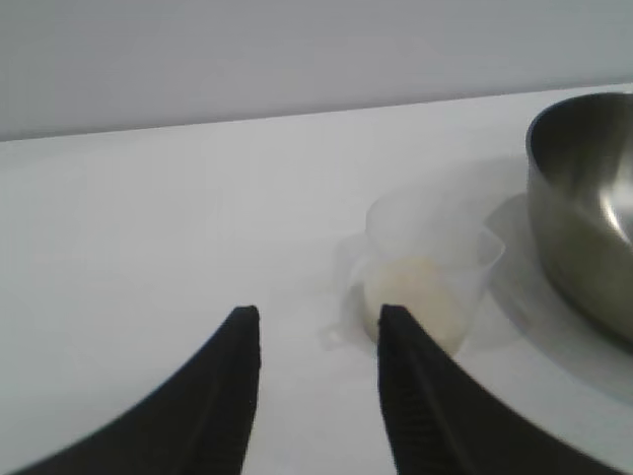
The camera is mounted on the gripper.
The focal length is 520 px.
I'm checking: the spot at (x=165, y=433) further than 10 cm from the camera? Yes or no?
no
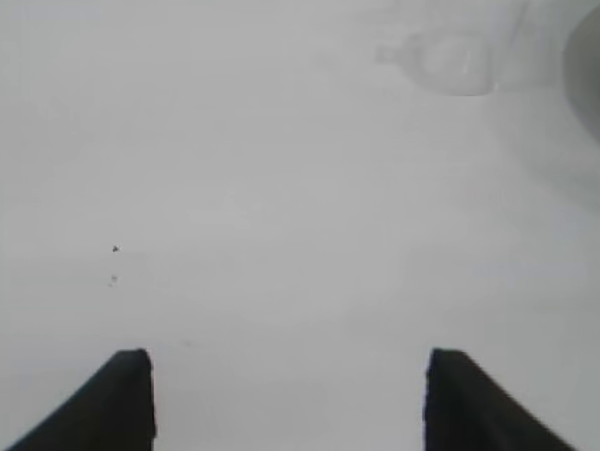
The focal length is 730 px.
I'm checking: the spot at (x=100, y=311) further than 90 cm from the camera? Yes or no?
no
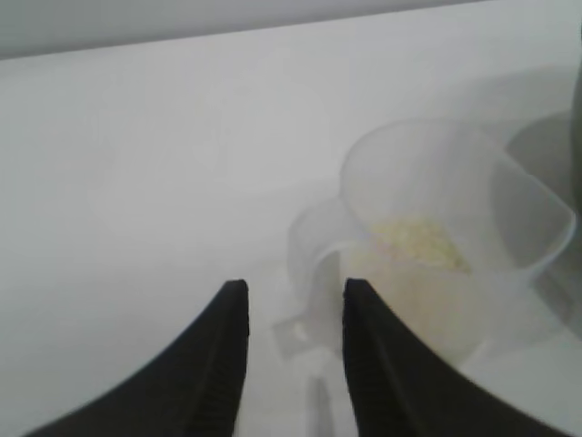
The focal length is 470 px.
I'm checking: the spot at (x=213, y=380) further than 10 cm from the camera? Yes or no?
no
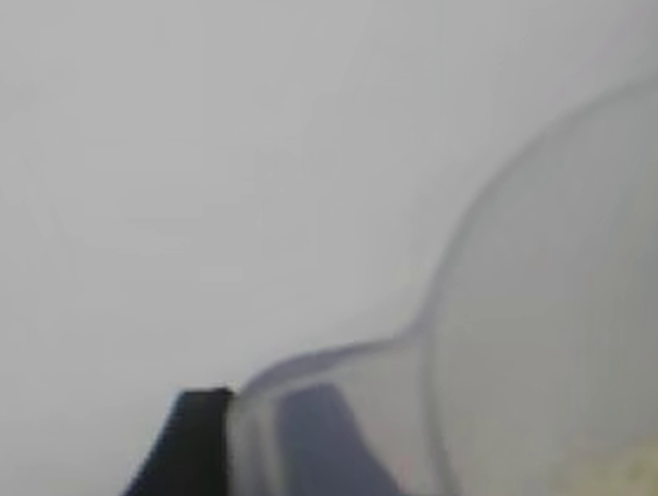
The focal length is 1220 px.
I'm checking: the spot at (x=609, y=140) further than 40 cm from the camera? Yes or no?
no
